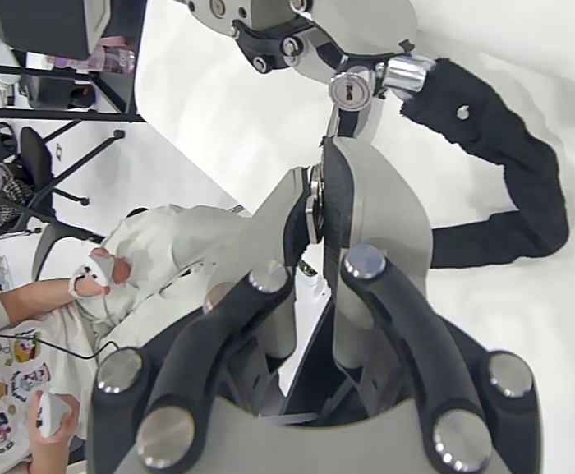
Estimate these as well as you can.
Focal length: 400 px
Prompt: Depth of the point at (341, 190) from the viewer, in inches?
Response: 4.3 inches

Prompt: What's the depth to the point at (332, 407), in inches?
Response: 30.8 inches

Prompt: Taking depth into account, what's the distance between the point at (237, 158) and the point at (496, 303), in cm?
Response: 29.9 centimetres

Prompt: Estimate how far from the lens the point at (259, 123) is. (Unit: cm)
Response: 40.5 centimetres

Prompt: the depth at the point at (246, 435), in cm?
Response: 6.7 centimetres

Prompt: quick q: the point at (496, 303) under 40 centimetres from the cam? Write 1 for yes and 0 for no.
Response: 1

